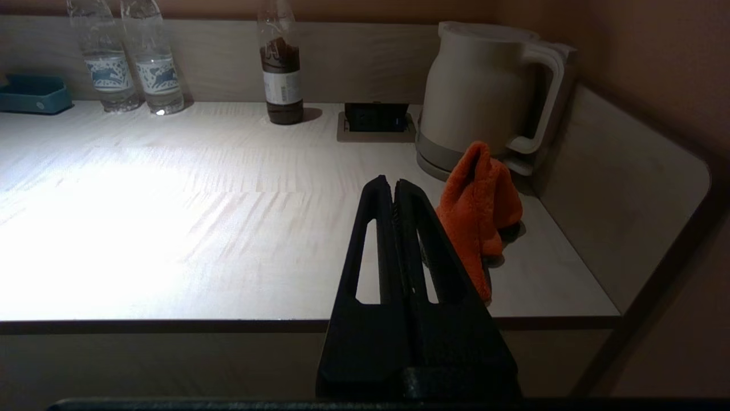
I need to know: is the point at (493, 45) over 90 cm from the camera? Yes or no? No.
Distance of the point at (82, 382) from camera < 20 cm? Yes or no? No.
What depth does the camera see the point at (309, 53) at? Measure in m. I'd say 0.688 m.
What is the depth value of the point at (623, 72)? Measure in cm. About 35.7 cm from the camera.
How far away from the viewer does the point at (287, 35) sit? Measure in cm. Close to 58.4 cm.
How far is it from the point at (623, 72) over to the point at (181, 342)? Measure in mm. 492 mm
